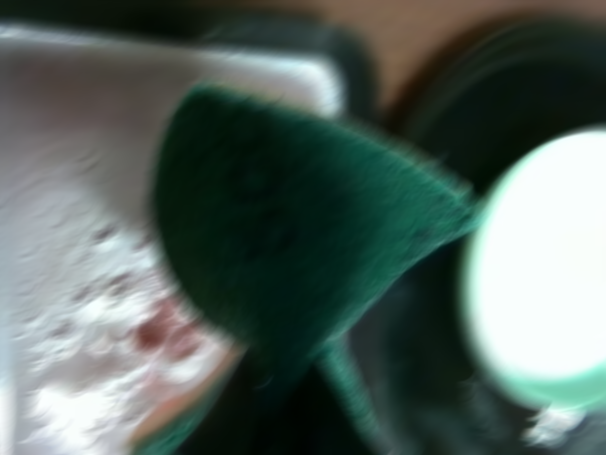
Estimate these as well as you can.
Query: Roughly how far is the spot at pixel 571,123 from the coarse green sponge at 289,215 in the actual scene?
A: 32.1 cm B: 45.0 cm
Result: A
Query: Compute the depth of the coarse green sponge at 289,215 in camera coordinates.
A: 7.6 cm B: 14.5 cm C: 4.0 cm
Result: A
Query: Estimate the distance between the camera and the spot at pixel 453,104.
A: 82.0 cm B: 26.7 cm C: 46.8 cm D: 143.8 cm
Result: B
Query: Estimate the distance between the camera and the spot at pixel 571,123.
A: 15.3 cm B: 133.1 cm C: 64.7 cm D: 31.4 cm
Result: D
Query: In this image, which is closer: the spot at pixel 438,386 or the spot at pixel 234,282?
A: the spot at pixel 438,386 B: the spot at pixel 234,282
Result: B
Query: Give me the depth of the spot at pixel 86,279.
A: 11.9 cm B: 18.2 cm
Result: B
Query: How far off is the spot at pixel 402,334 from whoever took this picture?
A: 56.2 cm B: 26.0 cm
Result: B
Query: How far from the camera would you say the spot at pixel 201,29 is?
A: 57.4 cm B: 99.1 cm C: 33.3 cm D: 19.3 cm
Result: D
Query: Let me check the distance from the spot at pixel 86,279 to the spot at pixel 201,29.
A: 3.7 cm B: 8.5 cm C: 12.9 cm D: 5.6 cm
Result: C
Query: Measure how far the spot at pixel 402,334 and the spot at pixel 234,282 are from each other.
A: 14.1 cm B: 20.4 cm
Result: B
